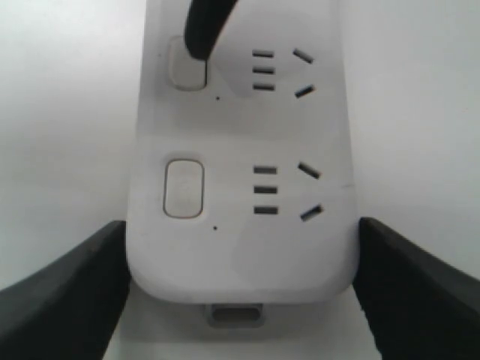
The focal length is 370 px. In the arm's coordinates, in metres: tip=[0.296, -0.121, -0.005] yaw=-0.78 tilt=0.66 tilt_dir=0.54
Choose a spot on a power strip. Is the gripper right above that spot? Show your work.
Power strip: at (240, 248)
Going straight down, the gripper lands at: (243, 261)
Gap right in the picture ≈ -0.005 m
Gap up in the picture ≈ 0.004 m
Picture right, in the arm's axes = (cos(yaw), sin(yaw)) = (cos(-0.78), sin(-0.78)) = (0.711, -0.703)
Picture up, in the arm's axes = (-sin(yaw), cos(yaw)) = (0.703, 0.711)
Move = gap right × picture right + gap up × picture up = -0.005 × (0.711, -0.703) + 0.004 × (0.703, 0.711) = (-0.001, 0.006) m
Goal = tip + move = (0.296, -0.121) + (-0.001, 0.006) = (0.295, -0.115) m
Length of the move = √((-0.001)² + 0.006²) = 0.006 m
Lined up (within 0.02 m)? 0.006 < 0.02, so yes
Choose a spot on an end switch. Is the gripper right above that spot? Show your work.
End switch: at (184, 188)
Going straight down, the gripper lands at: (243, 261)
Gap right in the picture ≈ -0.020 m
Gap up in the picture ≈ 0.021 m
Picture right, in the arm's axes = (cos(yaw), sin(yaw)) = (cos(-0.78), sin(-0.78)) = (0.711, -0.703)
Picture up, in the arm's axes = (-sin(yaw), cos(yaw)) = (0.703, 0.711)
Move = gap right × picture right + gap up × picture up = -0.020 × (0.711, -0.703) + 0.021 × (0.703, 0.711) = (0.001, 0.029) m
Goal = tip + move = (0.296, -0.121) + (0.001, 0.029) = (0.297, -0.092) m
Length of the move = √(0.001² + 0.029²) = 0.029 m
Lined up (within 0.02 m)? 0.029 ≥ 0.02, so no
